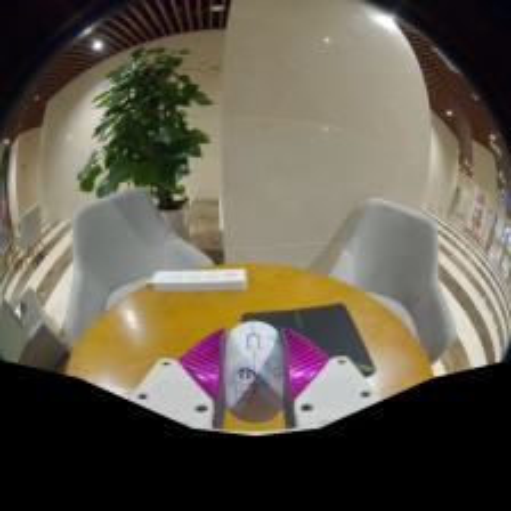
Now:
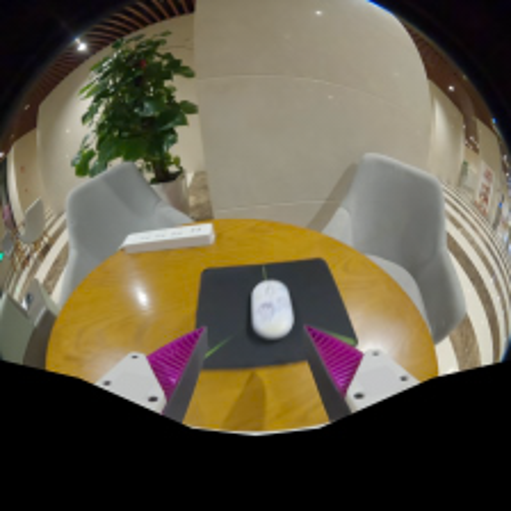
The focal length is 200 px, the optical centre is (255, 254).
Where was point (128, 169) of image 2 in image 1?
[140, 196]
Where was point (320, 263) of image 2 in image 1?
[341, 307]
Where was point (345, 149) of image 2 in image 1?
[351, 194]
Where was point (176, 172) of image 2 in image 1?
[180, 200]
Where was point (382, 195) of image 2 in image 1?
[382, 237]
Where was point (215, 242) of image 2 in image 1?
[247, 288]
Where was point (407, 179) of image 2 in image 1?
[405, 222]
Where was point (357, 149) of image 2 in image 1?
[361, 193]
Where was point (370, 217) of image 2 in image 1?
[370, 258]
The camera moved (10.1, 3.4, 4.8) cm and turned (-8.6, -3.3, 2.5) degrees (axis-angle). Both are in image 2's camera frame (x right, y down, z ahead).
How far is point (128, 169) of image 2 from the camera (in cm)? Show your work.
In image 1: (140, 196)
Lens distortion: too large to triangulate
Depth by eye ≈ 82.1 cm
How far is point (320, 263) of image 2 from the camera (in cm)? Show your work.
In image 1: (341, 307)
Lens distortion: too large to triangulate
Depth by eye ≈ 38.1 cm
